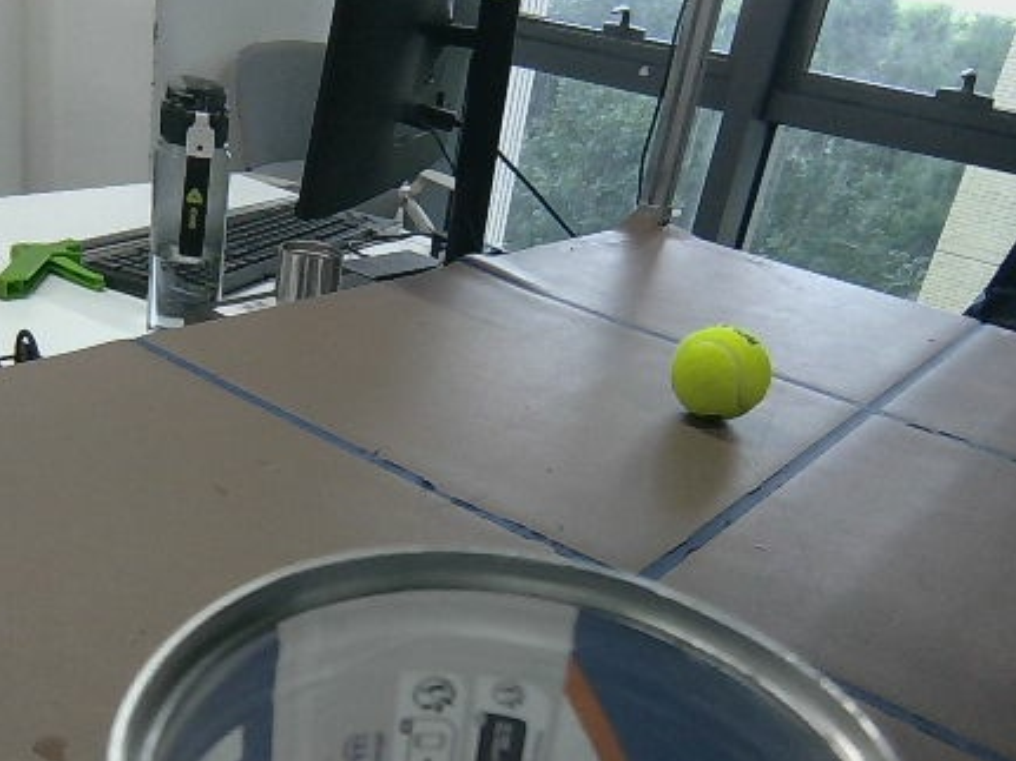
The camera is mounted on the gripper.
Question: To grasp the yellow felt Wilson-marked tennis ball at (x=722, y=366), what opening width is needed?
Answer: About 6.5 cm across.

